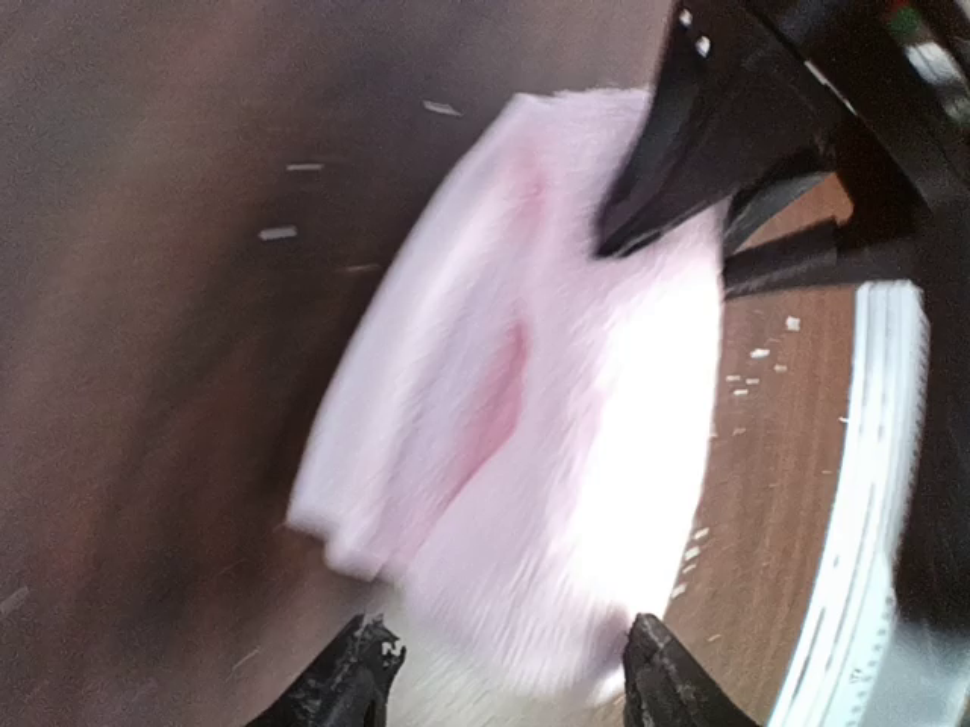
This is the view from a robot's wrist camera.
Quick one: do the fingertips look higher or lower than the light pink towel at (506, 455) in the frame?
The fingertips are lower in the frame.
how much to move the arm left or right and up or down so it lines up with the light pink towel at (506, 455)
Slide 0.1 centimeters right and 2.8 centimeters up.
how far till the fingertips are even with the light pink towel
About 2.7 centimeters, forward only.
